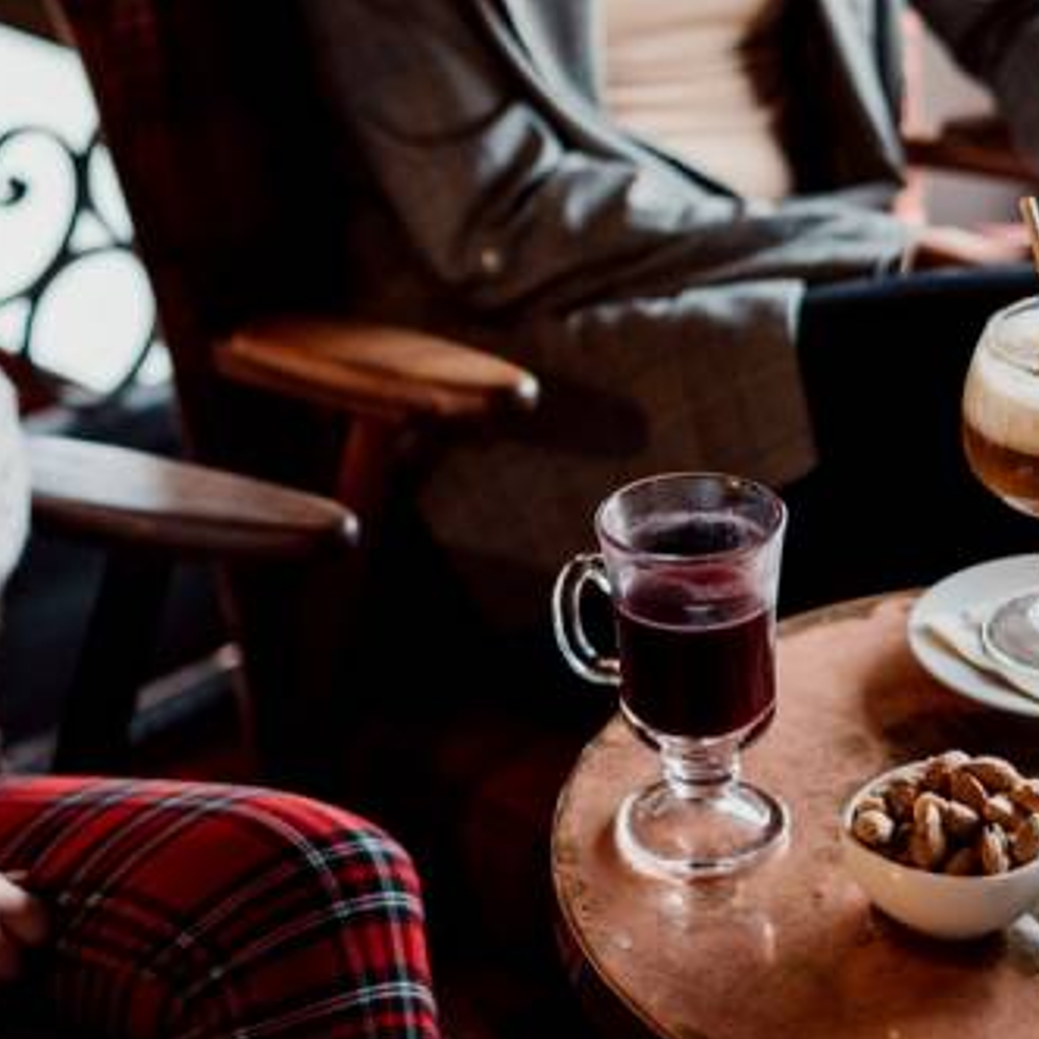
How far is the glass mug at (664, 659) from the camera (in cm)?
147.7
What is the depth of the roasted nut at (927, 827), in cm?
138.2
